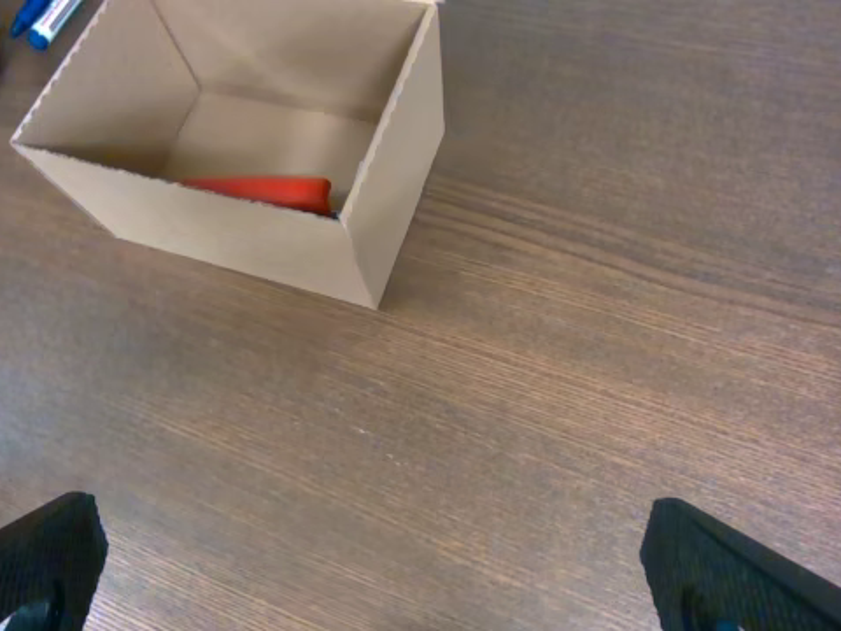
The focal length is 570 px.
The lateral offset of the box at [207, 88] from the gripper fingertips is 12.6cm to the left.
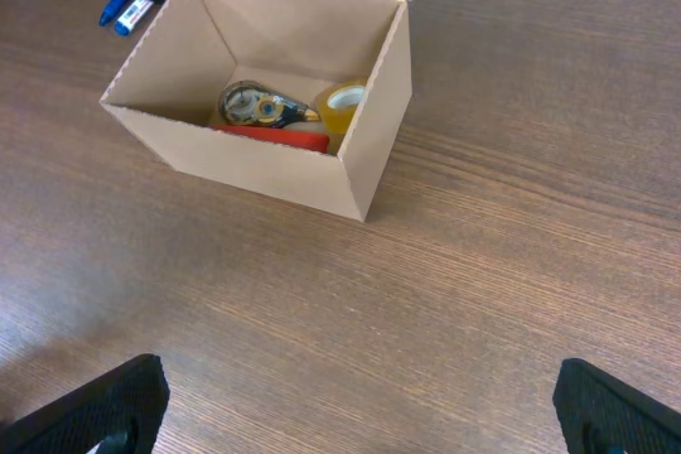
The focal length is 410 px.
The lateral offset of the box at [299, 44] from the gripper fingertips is 5.8cm to the left.
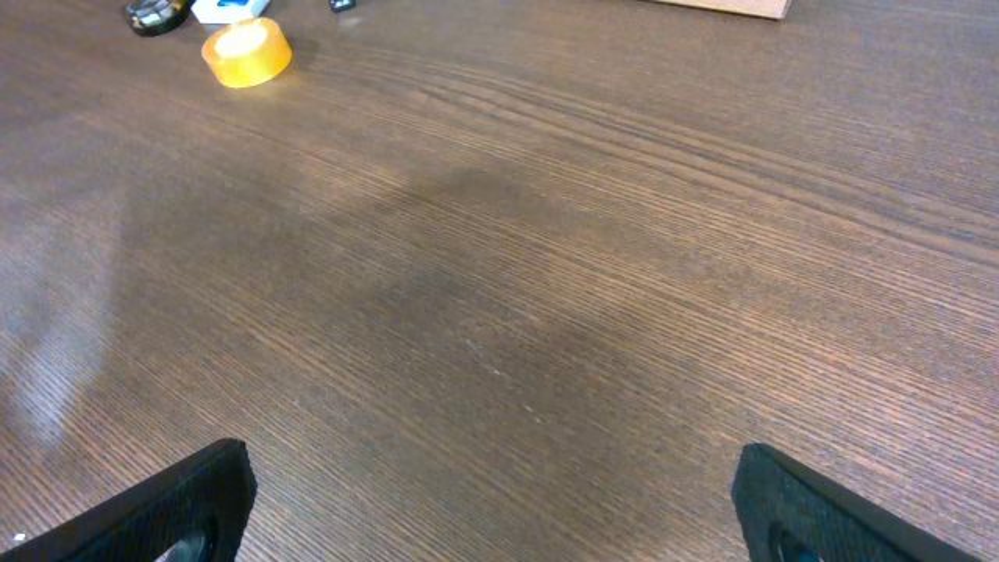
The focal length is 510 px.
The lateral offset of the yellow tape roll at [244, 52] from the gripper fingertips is 17.1cm to the left.
